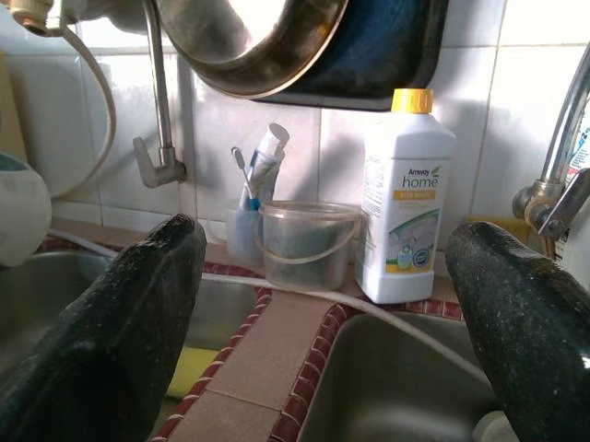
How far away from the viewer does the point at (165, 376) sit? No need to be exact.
3 inches
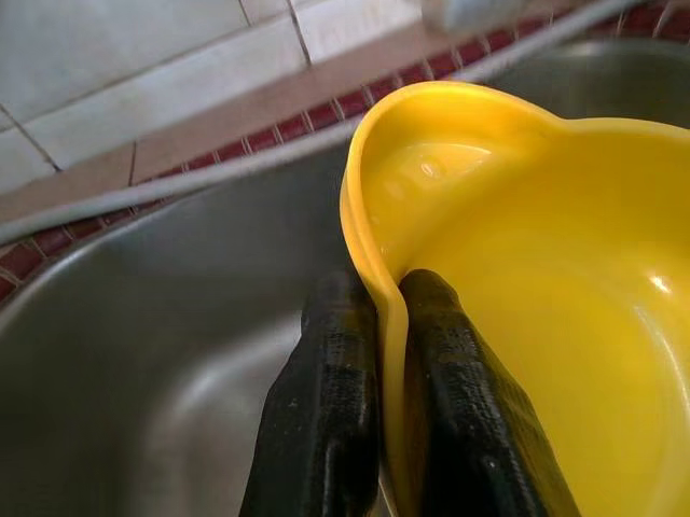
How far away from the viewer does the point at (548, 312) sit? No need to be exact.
5 inches
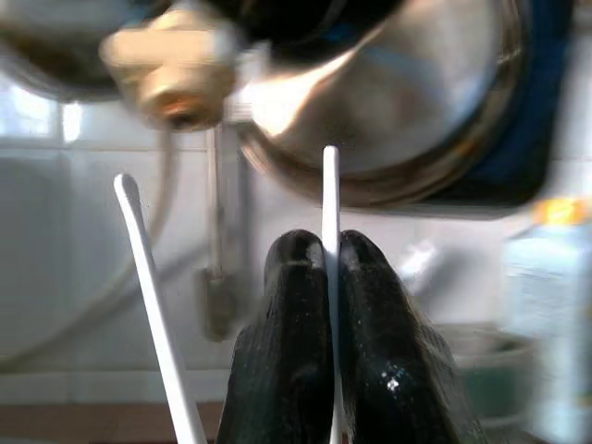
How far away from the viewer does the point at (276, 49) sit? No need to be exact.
13 inches
